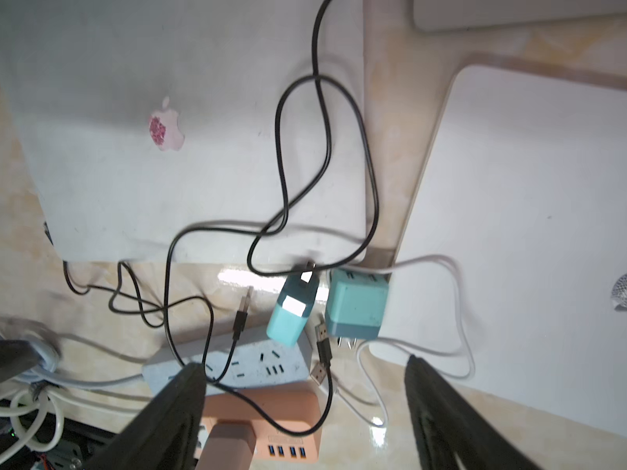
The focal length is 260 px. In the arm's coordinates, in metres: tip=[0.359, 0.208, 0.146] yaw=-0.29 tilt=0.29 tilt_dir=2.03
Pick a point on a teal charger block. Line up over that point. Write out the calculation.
Teal charger block: pixel (358, 292)
Where the gripper would land: (336, 258)
Error right in the image ~ 0.018 m
Error up in the image ~ -0.019 m
Image right, in the arm's axes = (cos(yaw), sin(yaw)) = (cos(-0.29), sin(-0.29)) = (0.958, -0.286)
Image up, in the arm's axes = (-sin(yaw), cos(yaw)) = (0.286, 0.958)
Move = error right * image right + error up * image up = 0.018 * (0.958, -0.286) + (-0.019) * (0.286, 0.958) = (0.012, -0.023) m
Goal = tip + move = (0.359, 0.208) + (0.012, -0.023) = (0.371, 0.185) m
Distance to move = sqrt(0.012**2 + (-0.023)**2) = 0.026 m
Already lined up (within 0.02 m)? 0.026 >= 0.02, so no
